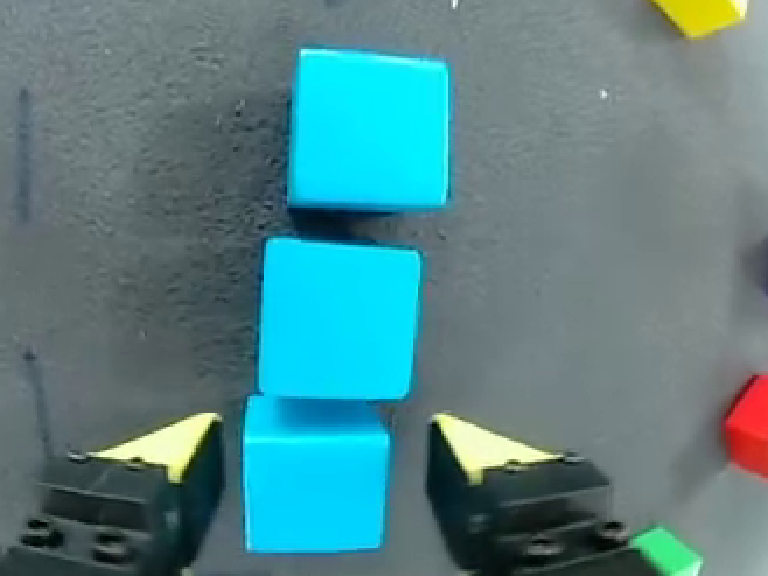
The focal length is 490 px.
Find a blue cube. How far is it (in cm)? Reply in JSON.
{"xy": [372, 115], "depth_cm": 9.2}
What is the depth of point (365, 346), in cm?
9.3
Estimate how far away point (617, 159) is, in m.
0.13
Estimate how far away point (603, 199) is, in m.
0.13
